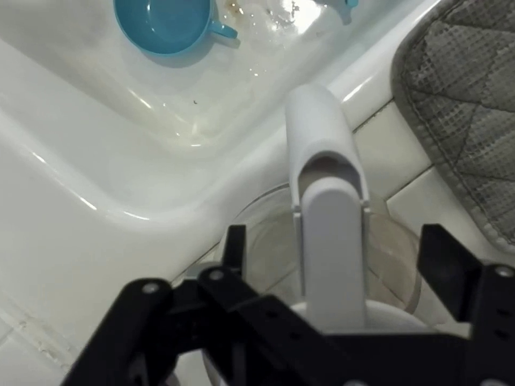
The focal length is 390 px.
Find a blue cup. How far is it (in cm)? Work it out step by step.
Pixel: (164, 24)
Opposite edges: (120, 28), (232, 28)
Apparent span = 232 - 120 = 112 px
Physical span ~ 11.2 cm
Depth = focal length * physical span / apparent span = 390 * 11.2 / 112 = 39.0 cm
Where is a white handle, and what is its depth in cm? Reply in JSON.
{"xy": [335, 252], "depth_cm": 13.5}
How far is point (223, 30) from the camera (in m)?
0.400
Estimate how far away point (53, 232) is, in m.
0.310
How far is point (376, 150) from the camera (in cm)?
28.0
